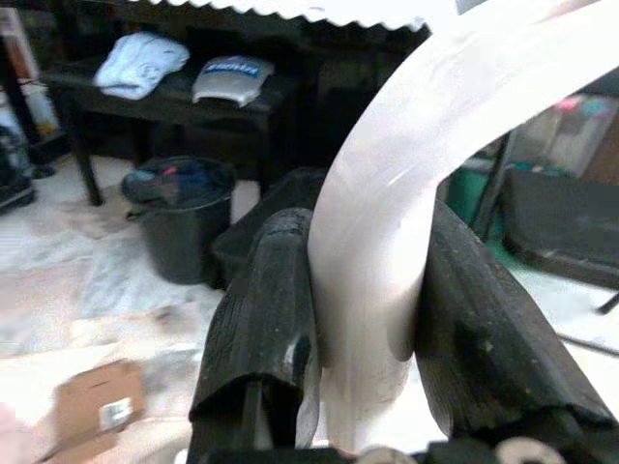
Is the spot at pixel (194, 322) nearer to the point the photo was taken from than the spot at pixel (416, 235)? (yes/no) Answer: No
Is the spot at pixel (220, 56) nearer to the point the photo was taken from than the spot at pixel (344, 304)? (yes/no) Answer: No
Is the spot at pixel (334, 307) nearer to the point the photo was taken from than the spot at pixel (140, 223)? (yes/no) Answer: Yes
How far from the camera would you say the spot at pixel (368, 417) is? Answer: Depth: 3.4 inches.
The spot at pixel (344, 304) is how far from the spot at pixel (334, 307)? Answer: I'd say 0.1 inches.
